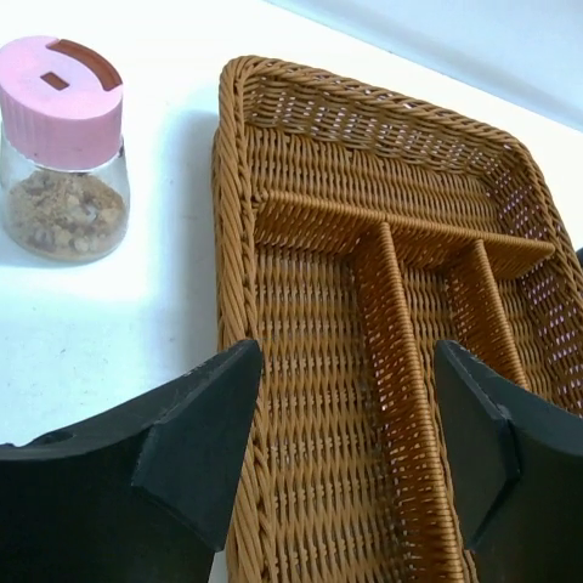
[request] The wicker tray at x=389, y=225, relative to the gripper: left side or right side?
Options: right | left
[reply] right
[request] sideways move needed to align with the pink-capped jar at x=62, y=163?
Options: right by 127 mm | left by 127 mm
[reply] left by 127 mm
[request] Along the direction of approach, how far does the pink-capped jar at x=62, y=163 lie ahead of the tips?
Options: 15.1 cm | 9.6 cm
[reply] 9.6 cm
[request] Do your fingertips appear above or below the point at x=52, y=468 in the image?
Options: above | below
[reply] above
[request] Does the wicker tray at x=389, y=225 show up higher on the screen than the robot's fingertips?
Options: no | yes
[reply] yes
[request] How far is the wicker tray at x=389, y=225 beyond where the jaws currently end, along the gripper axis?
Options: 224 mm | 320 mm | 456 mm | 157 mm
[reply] 157 mm
